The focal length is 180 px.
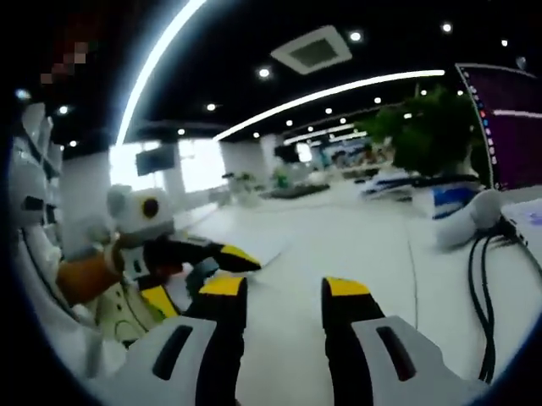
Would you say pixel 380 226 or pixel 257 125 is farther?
pixel 257 125

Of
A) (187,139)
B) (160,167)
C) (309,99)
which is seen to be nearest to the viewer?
(160,167)

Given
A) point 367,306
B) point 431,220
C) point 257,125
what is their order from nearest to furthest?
1. point 367,306
2. point 431,220
3. point 257,125

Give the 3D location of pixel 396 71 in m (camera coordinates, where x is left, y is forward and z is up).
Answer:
(-2.522, 2.566, 2.742)

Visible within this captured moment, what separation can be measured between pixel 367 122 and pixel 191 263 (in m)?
0.495

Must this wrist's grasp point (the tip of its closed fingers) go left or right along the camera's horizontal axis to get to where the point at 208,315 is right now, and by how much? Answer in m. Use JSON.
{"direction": "left", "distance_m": 0.043}

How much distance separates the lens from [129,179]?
310.1 cm

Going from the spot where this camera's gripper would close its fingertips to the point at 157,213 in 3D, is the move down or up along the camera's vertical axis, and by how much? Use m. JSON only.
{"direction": "up", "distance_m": 0.036}

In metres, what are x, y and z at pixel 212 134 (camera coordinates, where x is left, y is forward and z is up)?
(2.085, 5.053, 1.931)

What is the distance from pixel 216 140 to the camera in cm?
520.2

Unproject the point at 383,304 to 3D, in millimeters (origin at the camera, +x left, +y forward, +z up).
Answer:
(-84, 111, -87)

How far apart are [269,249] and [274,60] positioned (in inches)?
129.60

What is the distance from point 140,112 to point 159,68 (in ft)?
4.686

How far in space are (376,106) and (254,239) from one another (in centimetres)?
583.0

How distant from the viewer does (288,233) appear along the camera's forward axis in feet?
1.125

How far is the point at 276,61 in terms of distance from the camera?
2493 mm

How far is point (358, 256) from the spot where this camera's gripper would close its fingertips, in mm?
113

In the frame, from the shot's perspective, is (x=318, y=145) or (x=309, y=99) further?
(x=318, y=145)

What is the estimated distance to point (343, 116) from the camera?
15.987 ft

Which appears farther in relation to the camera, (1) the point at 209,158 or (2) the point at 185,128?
(1) the point at 209,158

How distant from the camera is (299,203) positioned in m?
0.654

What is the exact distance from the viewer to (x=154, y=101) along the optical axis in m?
2.565

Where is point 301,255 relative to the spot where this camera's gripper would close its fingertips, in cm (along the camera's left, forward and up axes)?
(-1.8, 11.2, -2.6)

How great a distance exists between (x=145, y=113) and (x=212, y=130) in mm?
2282

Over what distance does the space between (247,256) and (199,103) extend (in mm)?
4251

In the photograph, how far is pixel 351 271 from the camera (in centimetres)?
17.4

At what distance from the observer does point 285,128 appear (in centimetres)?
544.2
